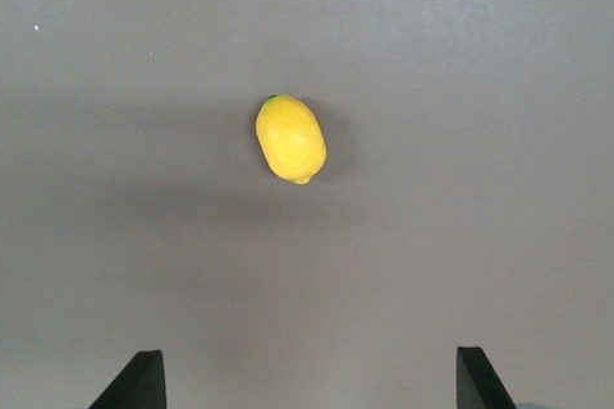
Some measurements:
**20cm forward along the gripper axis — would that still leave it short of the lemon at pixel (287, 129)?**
yep

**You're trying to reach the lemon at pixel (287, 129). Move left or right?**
Easy: left.

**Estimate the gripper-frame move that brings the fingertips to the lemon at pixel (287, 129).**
It's 4.0cm to the left, 6.9cm up and 31.9cm forward in the gripper's frame.

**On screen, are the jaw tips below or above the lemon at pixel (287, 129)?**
In the image, the jaw tips are below the lemon at pixel (287, 129).

